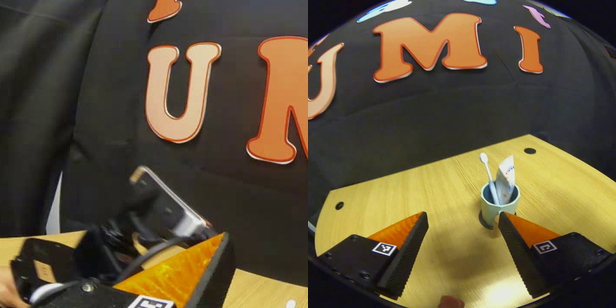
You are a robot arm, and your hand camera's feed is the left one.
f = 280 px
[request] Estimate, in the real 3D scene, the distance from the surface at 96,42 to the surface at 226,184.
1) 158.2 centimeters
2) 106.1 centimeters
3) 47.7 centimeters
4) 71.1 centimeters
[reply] 4
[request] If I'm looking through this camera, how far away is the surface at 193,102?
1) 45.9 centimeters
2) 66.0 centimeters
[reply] 2
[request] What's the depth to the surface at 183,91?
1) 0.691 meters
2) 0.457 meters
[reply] 1
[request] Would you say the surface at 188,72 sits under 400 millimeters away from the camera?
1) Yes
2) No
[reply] 2
